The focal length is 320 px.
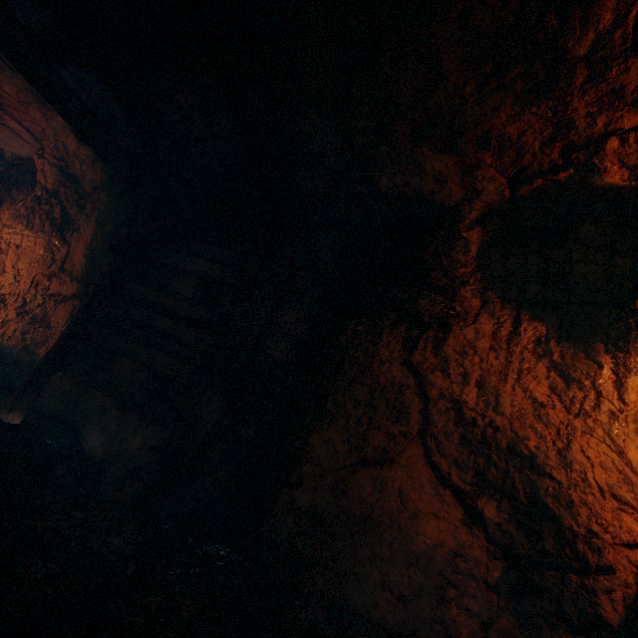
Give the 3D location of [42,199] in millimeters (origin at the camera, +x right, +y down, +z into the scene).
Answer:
(-5501, -2369, 6344)

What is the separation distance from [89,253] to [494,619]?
292 inches

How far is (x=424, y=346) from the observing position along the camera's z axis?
12.9 feet

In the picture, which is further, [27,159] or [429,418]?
[27,159]

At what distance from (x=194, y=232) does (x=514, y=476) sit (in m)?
5.61

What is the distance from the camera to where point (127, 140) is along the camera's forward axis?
522cm

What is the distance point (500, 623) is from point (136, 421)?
4727 millimetres

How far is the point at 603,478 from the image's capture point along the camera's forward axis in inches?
120

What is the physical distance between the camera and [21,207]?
257 inches

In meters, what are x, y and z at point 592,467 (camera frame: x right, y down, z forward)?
(2.65, 1.43, 3.09)

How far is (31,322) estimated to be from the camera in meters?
5.73

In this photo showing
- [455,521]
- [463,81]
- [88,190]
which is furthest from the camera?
[88,190]

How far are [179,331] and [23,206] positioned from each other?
523 centimetres

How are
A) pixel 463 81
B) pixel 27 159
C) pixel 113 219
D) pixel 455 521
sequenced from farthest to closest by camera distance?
pixel 27 159 → pixel 113 219 → pixel 455 521 → pixel 463 81

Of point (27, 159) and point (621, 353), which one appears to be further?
point (27, 159)

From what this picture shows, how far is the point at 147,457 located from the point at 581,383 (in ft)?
15.9

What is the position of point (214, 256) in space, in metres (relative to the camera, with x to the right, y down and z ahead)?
(-1.58, -0.95, 4.85)

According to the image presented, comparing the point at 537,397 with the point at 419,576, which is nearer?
the point at 419,576

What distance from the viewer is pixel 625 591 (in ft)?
9.37

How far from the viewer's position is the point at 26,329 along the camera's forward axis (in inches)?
224

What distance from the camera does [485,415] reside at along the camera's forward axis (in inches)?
140

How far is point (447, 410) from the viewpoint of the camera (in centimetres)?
366

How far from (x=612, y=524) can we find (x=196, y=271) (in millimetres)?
5575
